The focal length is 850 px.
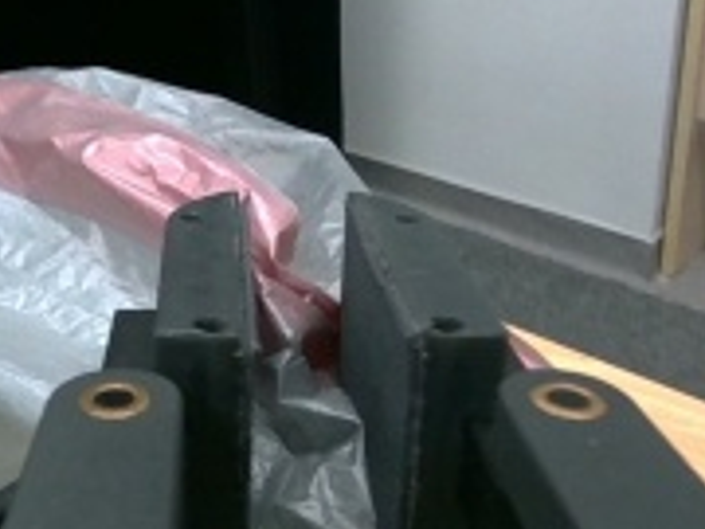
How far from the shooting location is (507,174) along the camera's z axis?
1819mm

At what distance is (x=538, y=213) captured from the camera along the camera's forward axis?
180.7 centimetres

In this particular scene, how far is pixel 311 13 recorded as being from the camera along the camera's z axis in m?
1.655

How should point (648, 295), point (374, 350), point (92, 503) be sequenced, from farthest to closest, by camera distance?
1. point (648, 295)
2. point (374, 350)
3. point (92, 503)

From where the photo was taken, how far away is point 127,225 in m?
0.156

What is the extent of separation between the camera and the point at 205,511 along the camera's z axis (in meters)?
0.082

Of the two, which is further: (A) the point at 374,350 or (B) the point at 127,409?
(A) the point at 374,350

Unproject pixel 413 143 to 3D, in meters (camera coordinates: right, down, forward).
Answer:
(0.129, -0.273, 1.938)

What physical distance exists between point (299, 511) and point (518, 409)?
0.035 m

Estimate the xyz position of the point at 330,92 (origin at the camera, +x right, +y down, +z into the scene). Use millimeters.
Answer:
(-48, -352, 1735)

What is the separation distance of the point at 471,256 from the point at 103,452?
1766 millimetres

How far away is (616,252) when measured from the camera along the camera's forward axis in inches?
68.33

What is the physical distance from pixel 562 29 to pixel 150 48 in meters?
0.796

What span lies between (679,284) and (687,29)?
47.8cm

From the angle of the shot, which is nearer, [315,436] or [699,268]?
[315,436]

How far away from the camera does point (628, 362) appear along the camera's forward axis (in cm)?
150.3

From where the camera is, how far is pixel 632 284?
66.87 inches

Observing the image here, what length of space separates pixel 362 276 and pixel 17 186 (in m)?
0.096

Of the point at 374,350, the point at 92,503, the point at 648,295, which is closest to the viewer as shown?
the point at 92,503

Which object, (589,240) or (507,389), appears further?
(589,240)

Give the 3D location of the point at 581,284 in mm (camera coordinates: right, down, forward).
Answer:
(425, 34, 1707)

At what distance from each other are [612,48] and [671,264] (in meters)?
0.423

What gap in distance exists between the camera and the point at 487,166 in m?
1.844
